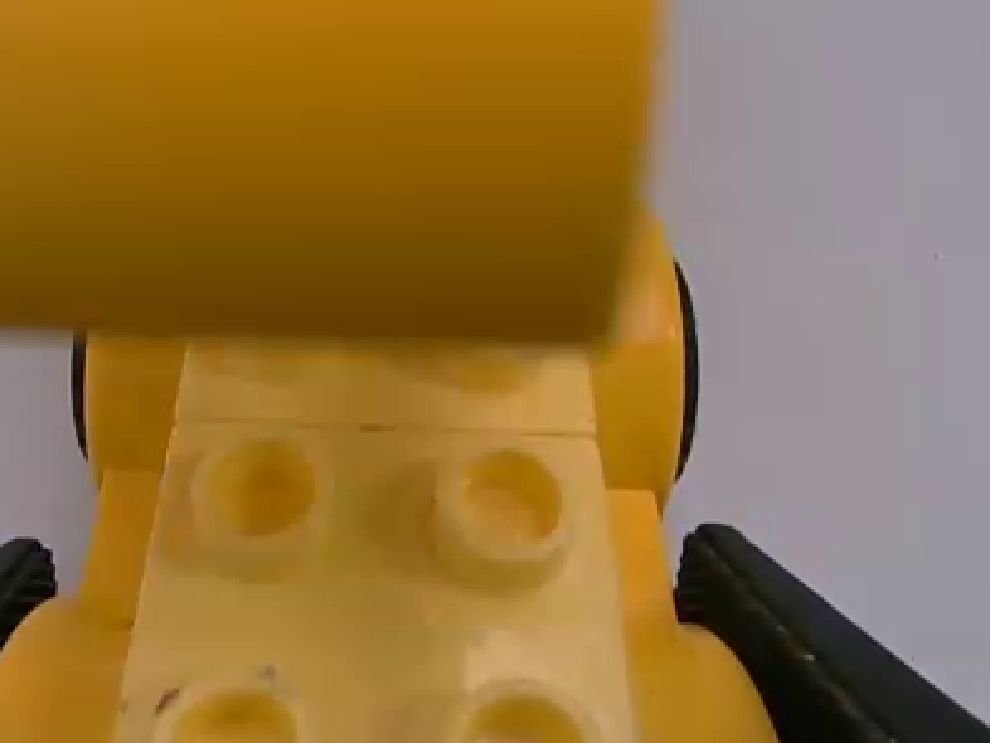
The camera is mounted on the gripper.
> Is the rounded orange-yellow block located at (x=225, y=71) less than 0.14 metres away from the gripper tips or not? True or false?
True
